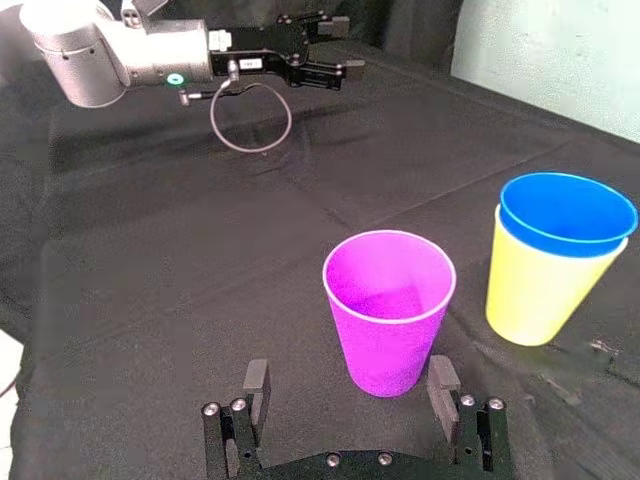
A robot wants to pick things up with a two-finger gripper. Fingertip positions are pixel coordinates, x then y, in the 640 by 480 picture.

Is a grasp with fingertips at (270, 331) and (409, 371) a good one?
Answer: No

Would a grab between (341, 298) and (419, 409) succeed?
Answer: No

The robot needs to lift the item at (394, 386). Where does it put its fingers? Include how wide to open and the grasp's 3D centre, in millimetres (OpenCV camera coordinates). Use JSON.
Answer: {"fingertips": [[307, 304], [469, 316]], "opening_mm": 85, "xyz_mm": [33, 34, 208]}

